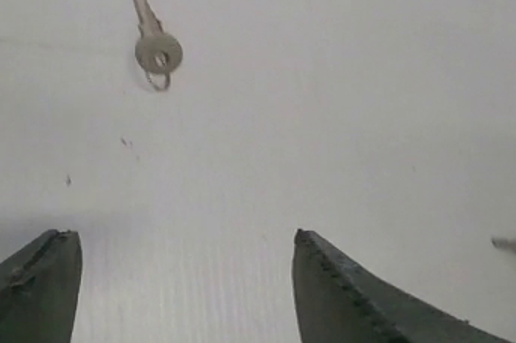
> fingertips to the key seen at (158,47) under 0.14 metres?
yes
